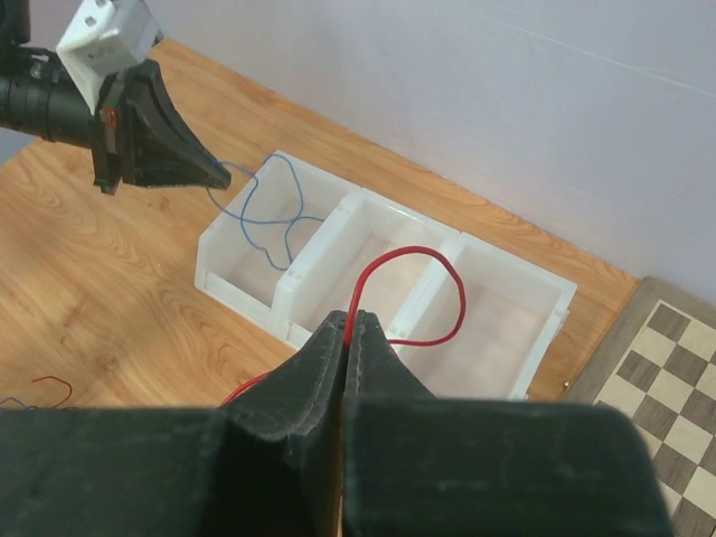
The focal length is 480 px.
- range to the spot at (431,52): 46.4 cm
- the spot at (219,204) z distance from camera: 64.6 cm
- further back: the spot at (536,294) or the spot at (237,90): the spot at (237,90)
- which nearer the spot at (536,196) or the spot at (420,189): the spot at (536,196)
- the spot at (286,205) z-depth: 62.0 cm
